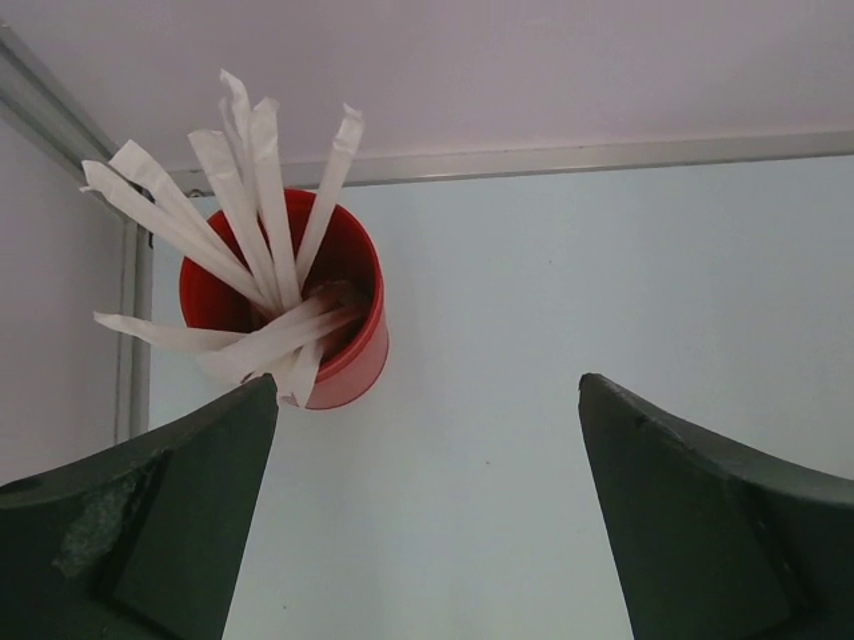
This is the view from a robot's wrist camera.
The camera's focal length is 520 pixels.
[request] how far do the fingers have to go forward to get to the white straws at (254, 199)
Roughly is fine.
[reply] 0.13 meters along the approach axis.
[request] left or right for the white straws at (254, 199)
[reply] left
